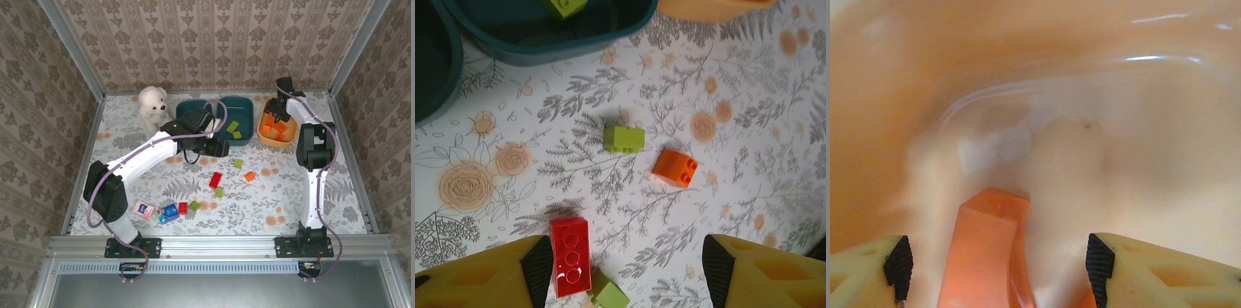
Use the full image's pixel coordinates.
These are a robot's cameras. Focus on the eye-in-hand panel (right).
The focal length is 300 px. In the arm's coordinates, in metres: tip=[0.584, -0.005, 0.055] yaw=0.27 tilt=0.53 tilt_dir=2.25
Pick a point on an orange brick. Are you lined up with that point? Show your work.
Orange brick: at (981, 258)
Spot straight below the gripper: (999, 248)
Error right in the picture ≈ -0.005 m
Error up in the picture ≈ -0.003 m
Picture right, in the arm's axes = (cos(yaw), sin(yaw)) = (cos(0.27), sin(0.27)) = (0.964, 0.267)
Picture up, in the arm's axes = (-sin(yaw), cos(yaw)) = (-0.267, 0.964)
Move = error right × picture right + error up × picture up = -0.005 × (0.964, 0.267) + (-0.003) × (-0.267, 0.964) = (-0.004, -0.004) m
Target = tip + move = (0.584, -0.005) + (-0.004, -0.004) = (0.580, -0.009) m
Distance to move = √((-0.004)² + (-0.004)²) = 0.006 m
Lined up (within 0.02 m)? 0.006 < 0.02, so yes
